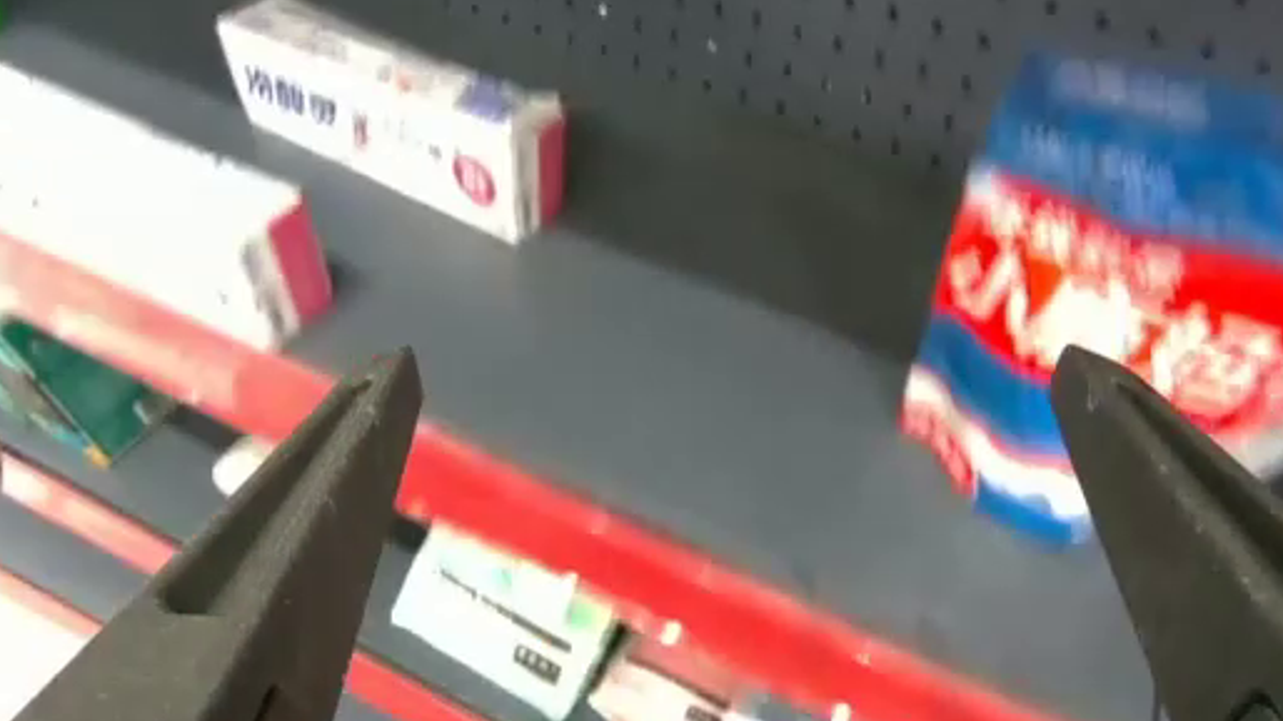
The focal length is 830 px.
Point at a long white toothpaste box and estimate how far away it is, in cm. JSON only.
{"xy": [175, 220], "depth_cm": 32.3}
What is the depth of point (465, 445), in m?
0.33
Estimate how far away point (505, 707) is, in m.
0.68
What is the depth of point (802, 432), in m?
0.36
